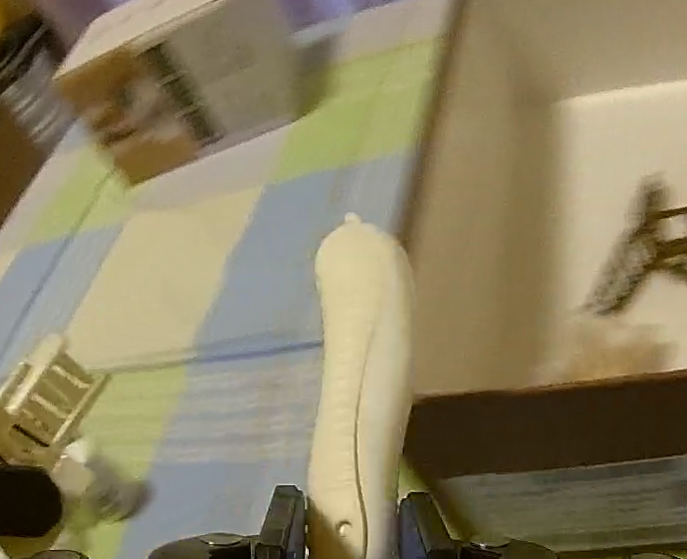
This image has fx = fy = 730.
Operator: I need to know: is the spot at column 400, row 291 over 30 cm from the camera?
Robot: Nope
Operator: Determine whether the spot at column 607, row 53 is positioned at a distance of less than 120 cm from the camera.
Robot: Yep
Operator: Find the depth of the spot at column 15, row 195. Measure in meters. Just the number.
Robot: 1.503
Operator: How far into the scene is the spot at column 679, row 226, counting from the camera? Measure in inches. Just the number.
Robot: 15.1
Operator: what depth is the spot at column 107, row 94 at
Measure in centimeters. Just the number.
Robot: 62.5
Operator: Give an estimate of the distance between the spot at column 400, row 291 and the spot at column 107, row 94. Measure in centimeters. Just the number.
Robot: 52.8
